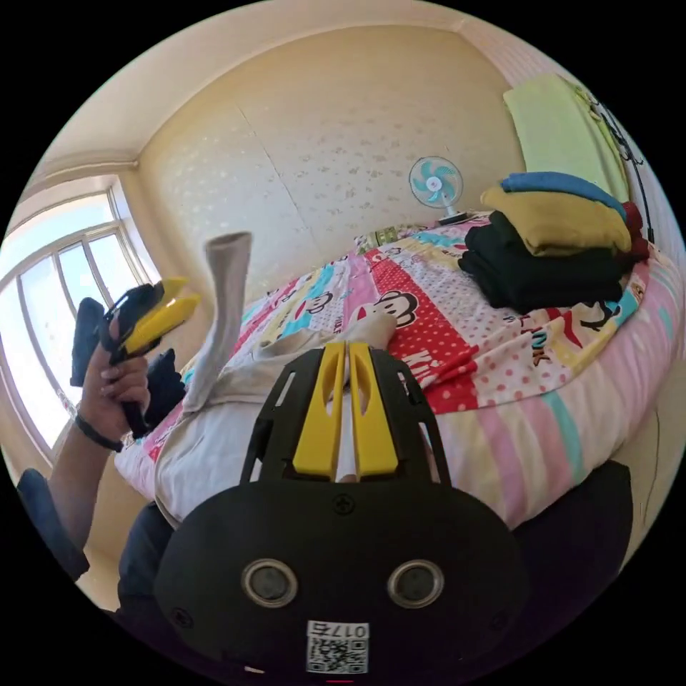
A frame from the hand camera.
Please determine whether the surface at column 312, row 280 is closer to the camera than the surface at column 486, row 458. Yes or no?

No

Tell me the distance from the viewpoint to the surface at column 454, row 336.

About 271 mm

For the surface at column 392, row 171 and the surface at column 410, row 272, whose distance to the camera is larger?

The surface at column 392, row 171

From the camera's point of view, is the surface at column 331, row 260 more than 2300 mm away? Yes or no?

No

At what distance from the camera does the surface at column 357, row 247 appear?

About 1379 mm

